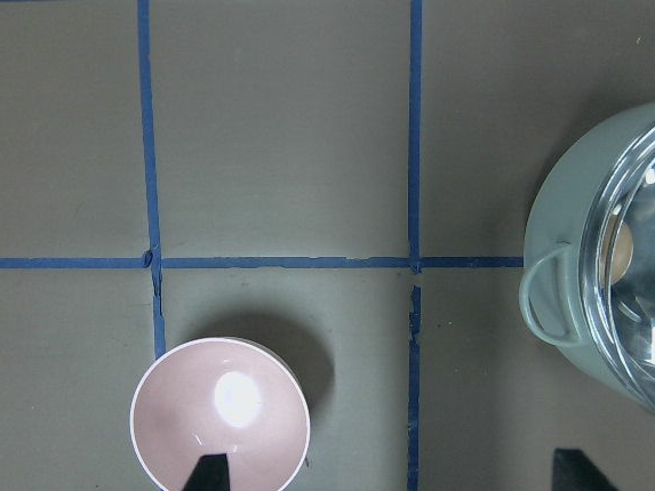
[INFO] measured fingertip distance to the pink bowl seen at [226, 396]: 364 millimetres.
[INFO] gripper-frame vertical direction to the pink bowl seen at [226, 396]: Down.
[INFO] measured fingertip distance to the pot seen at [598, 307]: 251 millimetres.
